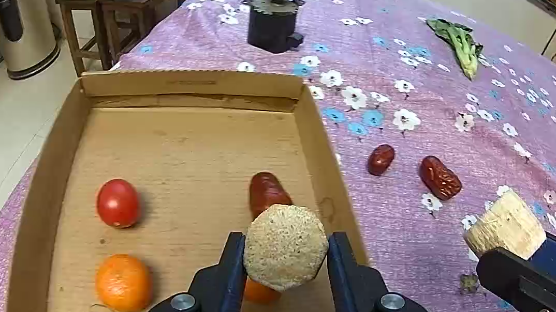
Q: the pale grainy ball @ (x=286, y=243) broader than 0.06 meters
Answer yes or no.
A: no
Q: Which of the two, the leafy green vegetable @ (x=456, y=33) or the smaller red date @ (x=381, y=157), is further from the camera?
A: leafy green vegetable
Q: Compute the depth of the pale grainy ball @ (x=286, y=243) in camera coordinates. In m, please. Leave out the unit.
A: 0.107
